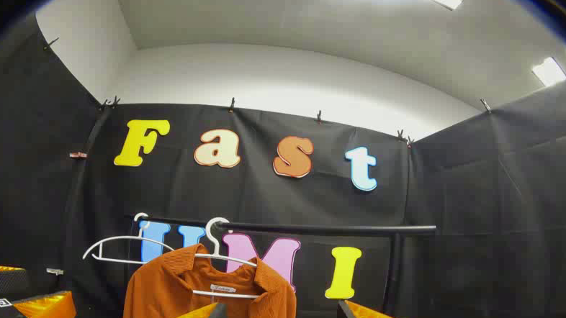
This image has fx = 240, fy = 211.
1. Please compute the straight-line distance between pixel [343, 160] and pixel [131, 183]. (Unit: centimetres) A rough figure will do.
Approximately 112 cm.
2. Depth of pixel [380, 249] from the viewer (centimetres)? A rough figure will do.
Somewhere near 102 cm.
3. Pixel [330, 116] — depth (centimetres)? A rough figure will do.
Close to 147 cm.
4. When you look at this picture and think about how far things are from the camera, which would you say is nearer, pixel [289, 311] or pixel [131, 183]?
Pixel [289, 311] is the nearer one.
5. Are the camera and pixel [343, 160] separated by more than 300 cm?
No.
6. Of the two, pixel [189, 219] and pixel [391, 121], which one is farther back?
Pixel [391, 121] is more distant.
